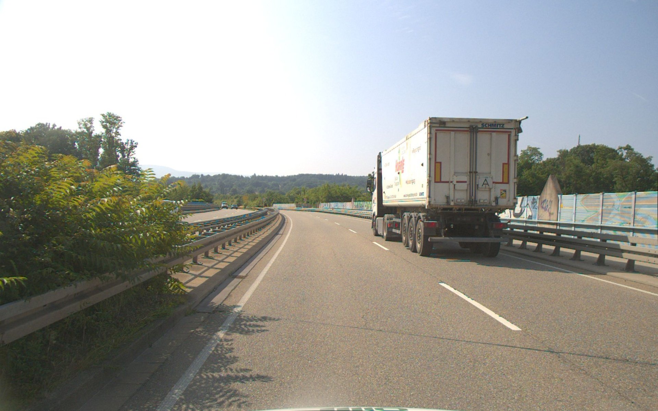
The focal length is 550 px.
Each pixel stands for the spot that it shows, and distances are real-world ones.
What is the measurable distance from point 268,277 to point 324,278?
1165 millimetres

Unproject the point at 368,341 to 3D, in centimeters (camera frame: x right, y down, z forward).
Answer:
(39, 151, 629)

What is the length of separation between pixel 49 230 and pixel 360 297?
5.43 m

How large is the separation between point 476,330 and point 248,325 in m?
2.85

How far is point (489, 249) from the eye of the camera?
17004mm

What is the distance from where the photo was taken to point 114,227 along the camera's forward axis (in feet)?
19.4

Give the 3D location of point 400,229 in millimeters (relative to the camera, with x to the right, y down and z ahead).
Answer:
(2647, 1039, 22334)

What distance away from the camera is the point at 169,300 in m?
7.55

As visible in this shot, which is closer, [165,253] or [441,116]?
[165,253]

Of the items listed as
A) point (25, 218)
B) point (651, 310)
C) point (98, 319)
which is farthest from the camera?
point (651, 310)

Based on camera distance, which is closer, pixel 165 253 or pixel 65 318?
pixel 65 318

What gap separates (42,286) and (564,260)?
46.6ft

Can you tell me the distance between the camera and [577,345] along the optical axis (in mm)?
6173

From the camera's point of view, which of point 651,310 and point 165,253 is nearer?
point 165,253

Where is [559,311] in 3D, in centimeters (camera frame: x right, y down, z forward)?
(332, 154, 817)

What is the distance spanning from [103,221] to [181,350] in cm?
154

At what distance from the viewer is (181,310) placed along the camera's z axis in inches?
280

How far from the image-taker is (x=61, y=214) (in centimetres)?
475

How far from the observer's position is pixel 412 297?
9180 millimetres

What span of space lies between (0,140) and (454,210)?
13.4 meters

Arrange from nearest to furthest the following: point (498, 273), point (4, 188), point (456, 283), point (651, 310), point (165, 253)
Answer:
1. point (4, 188)
2. point (165, 253)
3. point (651, 310)
4. point (456, 283)
5. point (498, 273)

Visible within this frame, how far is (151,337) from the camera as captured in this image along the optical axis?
232 inches

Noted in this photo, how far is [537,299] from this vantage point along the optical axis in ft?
30.1
